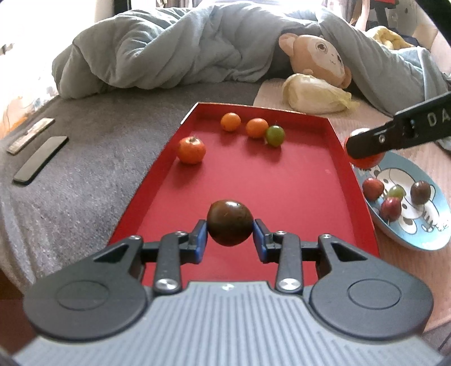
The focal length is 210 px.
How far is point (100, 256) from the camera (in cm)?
7.1
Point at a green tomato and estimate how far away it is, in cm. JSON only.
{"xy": [275, 136], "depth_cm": 29.9}
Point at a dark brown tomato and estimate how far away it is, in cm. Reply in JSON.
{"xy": [230, 222], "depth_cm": 13.6}
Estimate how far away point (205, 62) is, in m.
0.48
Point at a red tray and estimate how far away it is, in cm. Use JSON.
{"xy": [342, 180], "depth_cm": 25.1}
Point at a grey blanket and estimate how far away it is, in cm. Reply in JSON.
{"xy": [84, 183], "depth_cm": 24.6}
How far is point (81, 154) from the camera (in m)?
0.30
